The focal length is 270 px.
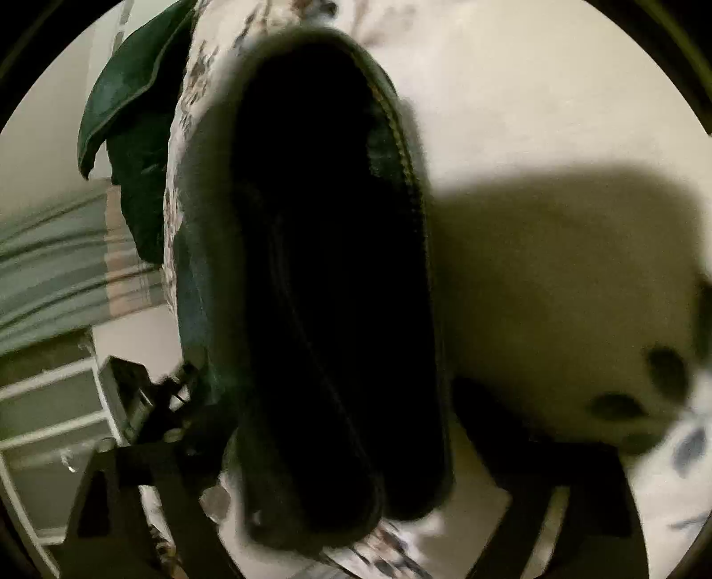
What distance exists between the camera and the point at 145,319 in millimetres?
1042

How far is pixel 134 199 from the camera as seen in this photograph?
2.346 feet

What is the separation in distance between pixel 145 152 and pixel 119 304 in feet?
2.35

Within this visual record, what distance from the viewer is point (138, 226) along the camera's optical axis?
2.670ft

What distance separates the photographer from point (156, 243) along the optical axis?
89.2 cm

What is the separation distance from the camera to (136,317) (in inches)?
40.11

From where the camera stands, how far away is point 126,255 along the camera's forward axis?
1.04 metres

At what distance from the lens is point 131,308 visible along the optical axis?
3.080 feet

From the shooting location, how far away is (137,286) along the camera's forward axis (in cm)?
99.9

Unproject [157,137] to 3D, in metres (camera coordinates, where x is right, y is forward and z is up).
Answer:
(-0.602, 0.558, 0.502)

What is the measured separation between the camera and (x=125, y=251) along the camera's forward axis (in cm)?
104.0

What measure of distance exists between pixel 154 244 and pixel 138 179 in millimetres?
313

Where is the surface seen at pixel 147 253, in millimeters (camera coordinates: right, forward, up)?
(-899, 926, 210)

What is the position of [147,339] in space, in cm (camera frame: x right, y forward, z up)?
(-98.0, 100.9, -17.7)

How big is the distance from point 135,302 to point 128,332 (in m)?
0.16
